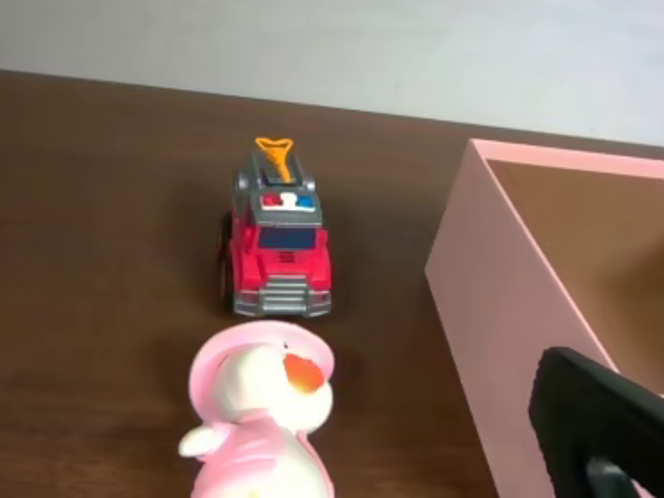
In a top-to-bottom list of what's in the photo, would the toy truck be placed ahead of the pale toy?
yes
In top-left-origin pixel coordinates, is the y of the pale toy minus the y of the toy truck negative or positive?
positive
